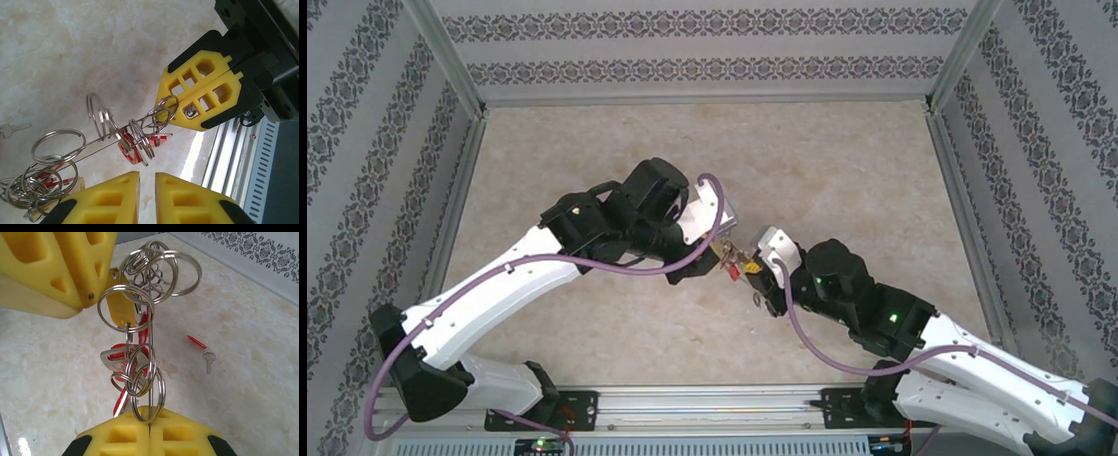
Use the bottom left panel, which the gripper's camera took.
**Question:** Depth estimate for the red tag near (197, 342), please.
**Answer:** Depth: 0.395 m.

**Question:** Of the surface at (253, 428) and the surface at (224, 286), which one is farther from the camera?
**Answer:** I'd go with the surface at (224, 286).

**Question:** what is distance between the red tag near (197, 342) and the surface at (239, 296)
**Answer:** About 0.237 m.

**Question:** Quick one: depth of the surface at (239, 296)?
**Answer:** I'd say 0.520 m.

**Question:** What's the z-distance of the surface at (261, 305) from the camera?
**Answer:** Close to 0.503 m.

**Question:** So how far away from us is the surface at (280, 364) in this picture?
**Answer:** Roughly 0.383 m from the viewpoint.

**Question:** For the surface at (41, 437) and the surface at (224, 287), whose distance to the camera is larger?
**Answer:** The surface at (224, 287) is farther.

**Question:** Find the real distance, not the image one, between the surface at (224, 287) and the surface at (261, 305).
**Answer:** Roughly 0.115 m.

